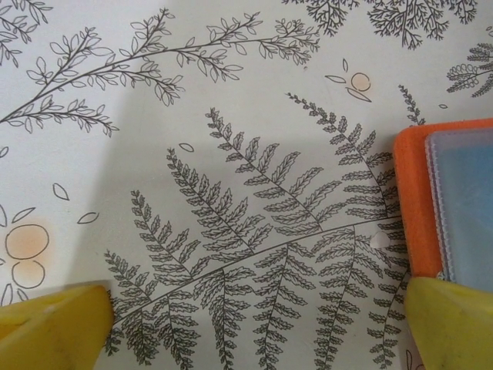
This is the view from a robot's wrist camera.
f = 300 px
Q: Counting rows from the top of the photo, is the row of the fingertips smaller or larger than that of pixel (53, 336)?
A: smaller
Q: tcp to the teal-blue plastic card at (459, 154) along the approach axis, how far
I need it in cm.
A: 2.1
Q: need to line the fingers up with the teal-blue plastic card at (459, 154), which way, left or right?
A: right
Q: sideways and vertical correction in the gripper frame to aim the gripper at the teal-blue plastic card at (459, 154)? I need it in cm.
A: right: 6.5, up: 3.9
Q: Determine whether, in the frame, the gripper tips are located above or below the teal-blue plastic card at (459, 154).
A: below
